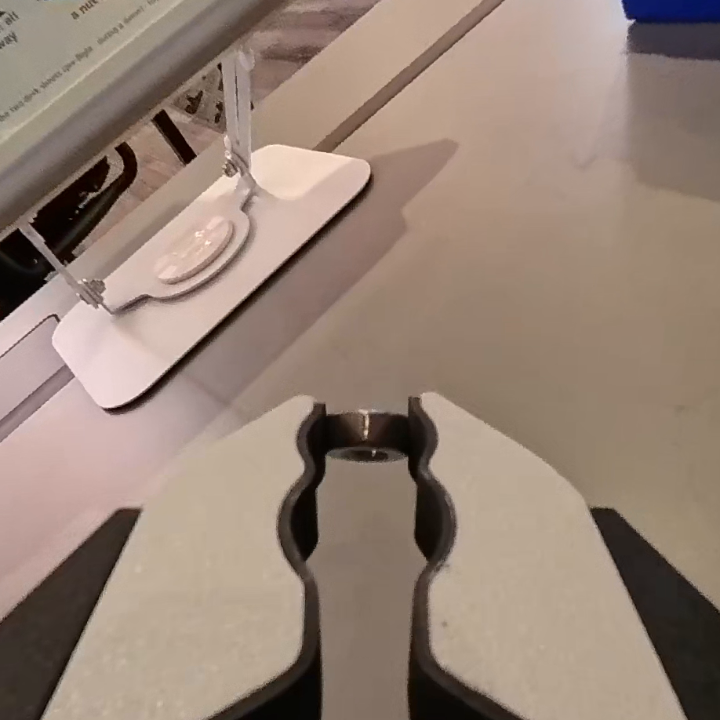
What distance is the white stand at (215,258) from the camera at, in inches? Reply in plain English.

The camera is separated from the white stand at (215,258) by 16.7 inches.

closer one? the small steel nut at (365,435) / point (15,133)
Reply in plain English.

Between the small steel nut at (365,435) and point (15,133), the one that comes first in depth is the small steel nut at (365,435).

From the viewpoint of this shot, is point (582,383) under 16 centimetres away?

no

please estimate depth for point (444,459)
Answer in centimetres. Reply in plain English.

Relative to the camera, point (444,459) sits at a depth of 10.4 centimetres.

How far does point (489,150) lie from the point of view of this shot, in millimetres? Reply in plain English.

Point (489,150) lies at roughly 372 millimetres from the camera.

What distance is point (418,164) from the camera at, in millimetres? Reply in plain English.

Point (418,164) is at a depth of 402 millimetres.

